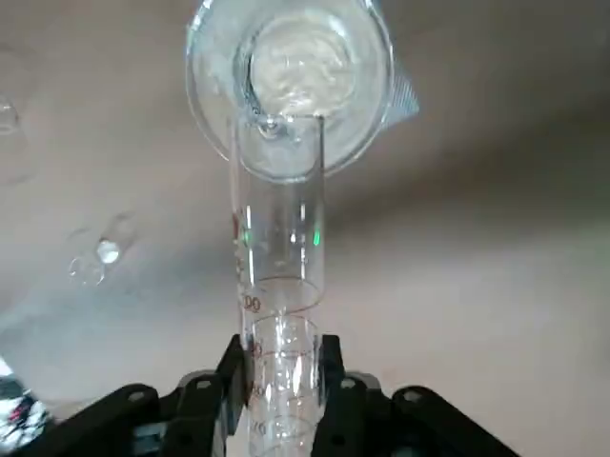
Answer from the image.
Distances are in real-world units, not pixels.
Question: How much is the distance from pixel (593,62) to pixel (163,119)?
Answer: As the crow flies, pixel (593,62) to pixel (163,119) is 454 mm.

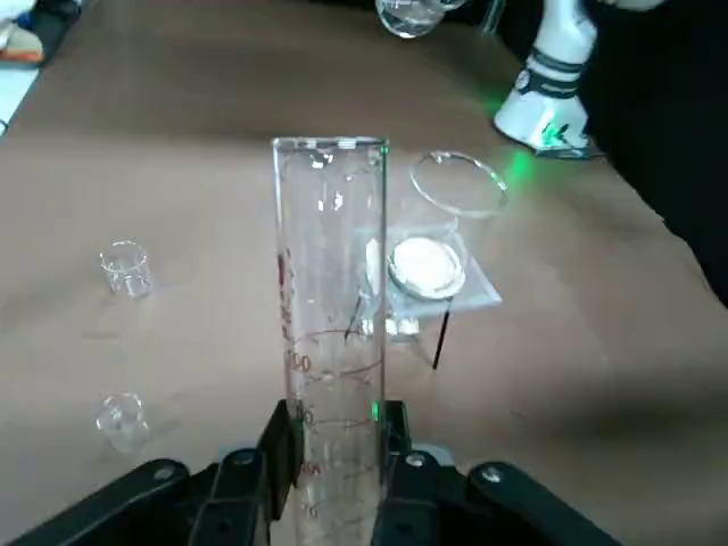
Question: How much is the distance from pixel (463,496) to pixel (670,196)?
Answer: As the crow flies, pixel (463,496) to pixel (670,196) is 999 mm.

